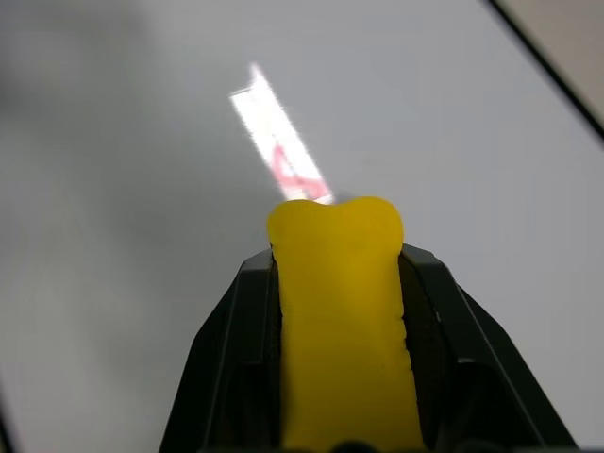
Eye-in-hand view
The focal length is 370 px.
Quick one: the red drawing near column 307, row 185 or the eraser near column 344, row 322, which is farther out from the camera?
The red drawing sits farther back.
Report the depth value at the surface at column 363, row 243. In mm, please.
84 mm from the camera.
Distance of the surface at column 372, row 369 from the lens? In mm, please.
Depth: 71 mm.
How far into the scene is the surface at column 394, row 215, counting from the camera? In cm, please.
8.8 cm or so.
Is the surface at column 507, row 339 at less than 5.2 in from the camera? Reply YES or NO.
YES
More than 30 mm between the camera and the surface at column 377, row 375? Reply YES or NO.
YES
